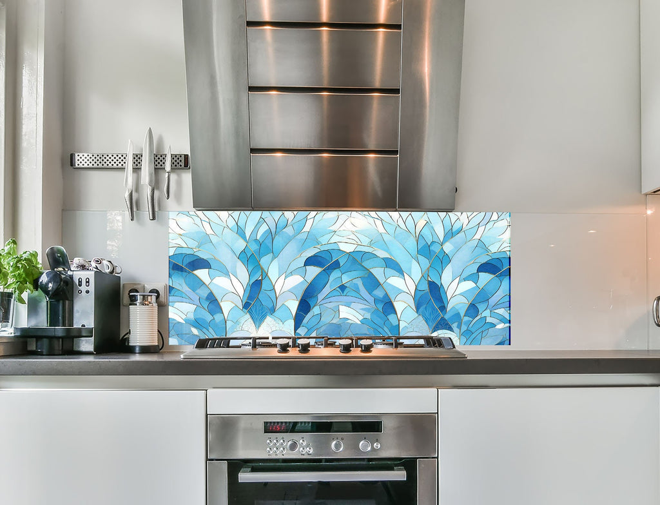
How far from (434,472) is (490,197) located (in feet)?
3.57

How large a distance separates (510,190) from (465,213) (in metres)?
0.20

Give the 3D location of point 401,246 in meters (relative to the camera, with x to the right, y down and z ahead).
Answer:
(0.28, -0.03, 2.10)

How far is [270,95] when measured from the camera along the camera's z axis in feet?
6.26

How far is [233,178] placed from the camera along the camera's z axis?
195 centimetres

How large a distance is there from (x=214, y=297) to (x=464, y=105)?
1.23 metres

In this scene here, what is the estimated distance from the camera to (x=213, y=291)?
207 centimetres

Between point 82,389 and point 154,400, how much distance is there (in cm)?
21

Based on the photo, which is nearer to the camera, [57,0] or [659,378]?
[659,378]

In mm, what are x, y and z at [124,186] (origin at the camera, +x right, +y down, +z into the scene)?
(-792, -255, 2064)

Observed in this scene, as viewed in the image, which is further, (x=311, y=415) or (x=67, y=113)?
(x=67, y=113)

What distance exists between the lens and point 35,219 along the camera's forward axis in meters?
1.94

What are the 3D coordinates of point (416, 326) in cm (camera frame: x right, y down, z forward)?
(34, 29, 208)

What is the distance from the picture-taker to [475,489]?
4.95ft

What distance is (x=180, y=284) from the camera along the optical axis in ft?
6.79

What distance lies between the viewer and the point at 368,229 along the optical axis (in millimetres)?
2105

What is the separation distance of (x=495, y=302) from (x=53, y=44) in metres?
1.95

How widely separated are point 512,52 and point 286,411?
163 cm

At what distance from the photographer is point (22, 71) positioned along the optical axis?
1.96 metres

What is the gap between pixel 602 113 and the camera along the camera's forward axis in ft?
7.00

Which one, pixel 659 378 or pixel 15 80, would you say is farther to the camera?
pixel 15 80
